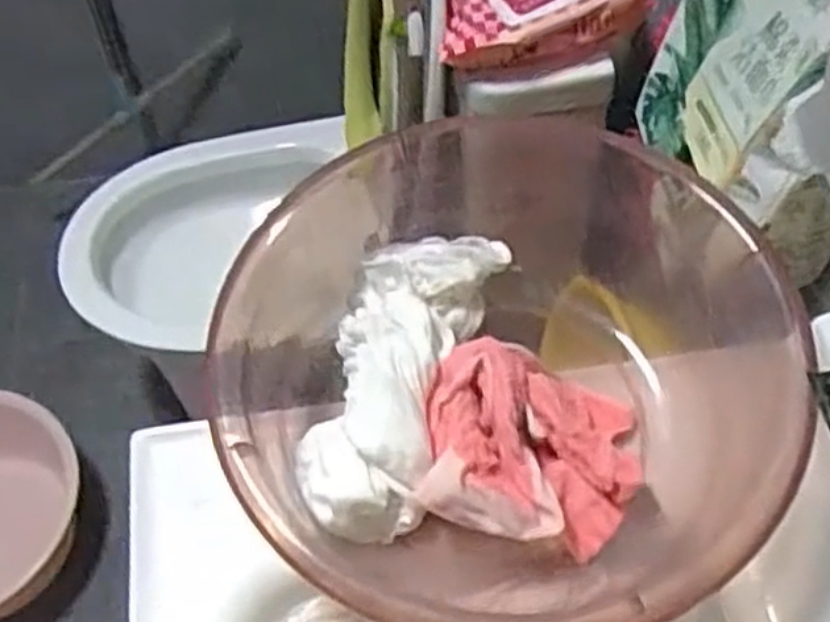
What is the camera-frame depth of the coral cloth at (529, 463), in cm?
59.5
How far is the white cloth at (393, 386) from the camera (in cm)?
61.6
